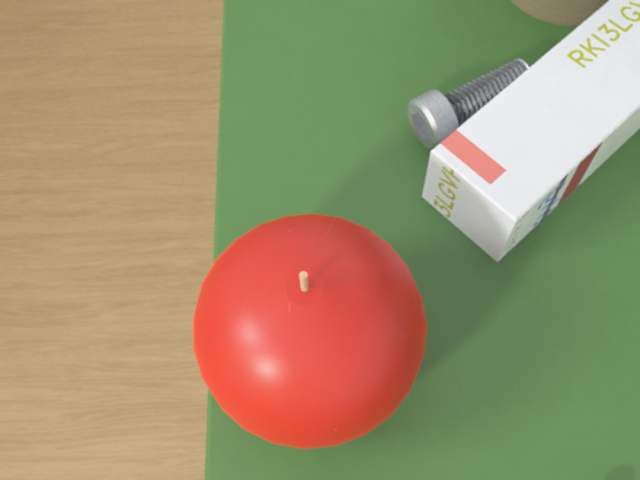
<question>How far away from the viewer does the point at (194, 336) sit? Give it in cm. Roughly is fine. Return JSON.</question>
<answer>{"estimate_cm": 25}</answer>
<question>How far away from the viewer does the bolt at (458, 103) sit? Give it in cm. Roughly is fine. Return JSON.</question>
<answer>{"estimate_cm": 33}</answer>
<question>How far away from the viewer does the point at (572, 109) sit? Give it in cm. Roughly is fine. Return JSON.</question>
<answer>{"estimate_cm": 30}</answer>
